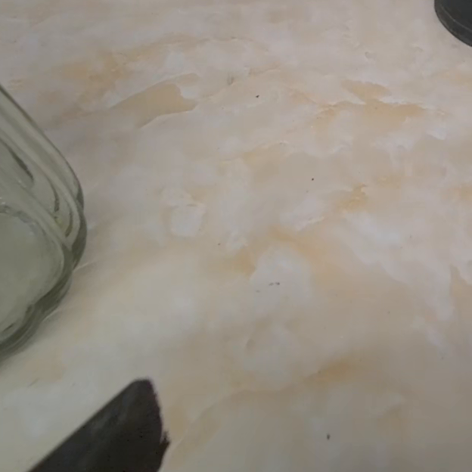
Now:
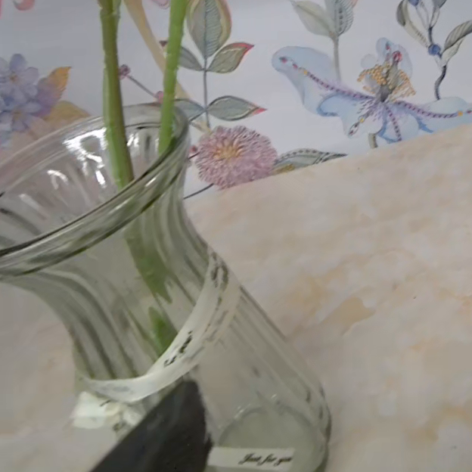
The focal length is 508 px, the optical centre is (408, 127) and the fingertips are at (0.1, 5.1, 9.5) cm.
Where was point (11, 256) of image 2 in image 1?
out of view
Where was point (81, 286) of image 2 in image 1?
out of view
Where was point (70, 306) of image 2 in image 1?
out of view
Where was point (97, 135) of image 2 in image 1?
out of view
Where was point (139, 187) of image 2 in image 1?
out of view
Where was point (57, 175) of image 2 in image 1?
out of view
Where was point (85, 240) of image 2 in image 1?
out of view
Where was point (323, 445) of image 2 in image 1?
[62, 266]
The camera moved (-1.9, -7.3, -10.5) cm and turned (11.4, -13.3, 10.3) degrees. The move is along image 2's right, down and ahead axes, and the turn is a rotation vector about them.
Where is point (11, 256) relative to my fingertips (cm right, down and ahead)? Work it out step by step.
In image 1: out of view, so can't triangulate
Depth ≈ 17.8 cm
Right of the camera ≈ -13.9 cm
Down from the camera ≈ 4.2 cm
From the fingertips = (right, down, depth) − fingertips = (-13.9, 4.2, 17.8) − (0.1, 5.1, 9.5) = (-14.0, -0.9, 8.3) cm
Between the fingers? no
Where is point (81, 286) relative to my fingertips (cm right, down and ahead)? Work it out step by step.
In image 1: out of view, so can't triangulate
Depth ≈ 19.4 cm
Right of the camera ≈ -12.5 cm
Down from the camera ≈ 5.7 cm
From the fingertips = (right, down, depth) − fingertips = (-12.5, 5.7, 19.4) − (0.1, 5.1, 9.5) = (-12.6, 0.6, 9.9) cm
Between the fingers? no
